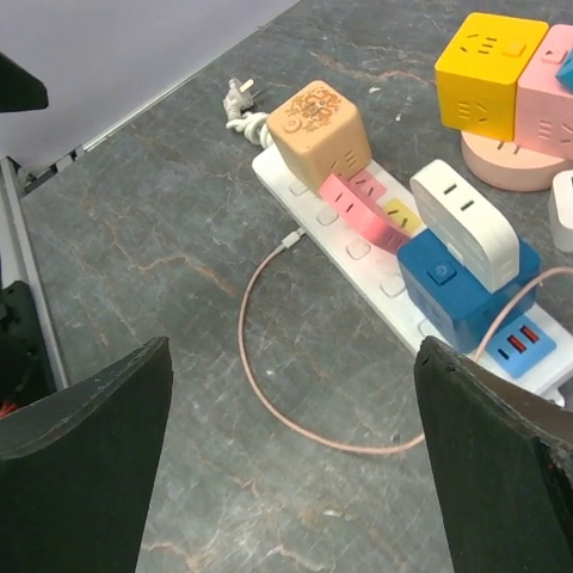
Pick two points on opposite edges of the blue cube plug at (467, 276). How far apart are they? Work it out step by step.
Real span ≈ 6.3 cm
Endpoints: (418, 235), (503, 306)
Span in pixels = sqrt((503 - 418)^2 + (306 - 235)^2) = 111 px
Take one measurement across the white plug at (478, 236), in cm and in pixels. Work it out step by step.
Real span ≈ 6.9 cm
Endpoints: (416, 174), (516, 274)
Span in pixels = sqrt((516 - 416)^2 + (274 - 174)^2) = 141 px
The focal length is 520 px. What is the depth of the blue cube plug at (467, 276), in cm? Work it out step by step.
Depth = focal length * real span / span in pixels = 520 * 6.3 / 111 = 29.5 cm
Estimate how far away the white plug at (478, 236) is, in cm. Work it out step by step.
Depth = focal length * real span / span in pixels = 520 * 6.9 / 141 = 25.4 cm
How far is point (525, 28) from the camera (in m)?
0.350
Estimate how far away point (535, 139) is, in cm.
36.4
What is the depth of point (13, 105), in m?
0.266
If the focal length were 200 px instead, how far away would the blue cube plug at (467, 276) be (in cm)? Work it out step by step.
Depth = focal length * real span / span in pixels = 200 * 6.3 / 111 = 11.4 cm
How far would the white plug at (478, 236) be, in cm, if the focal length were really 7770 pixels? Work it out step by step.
Depth = focal length * real span / span in pixels = 7770 * 6.9 / 141 = 380.2 cm
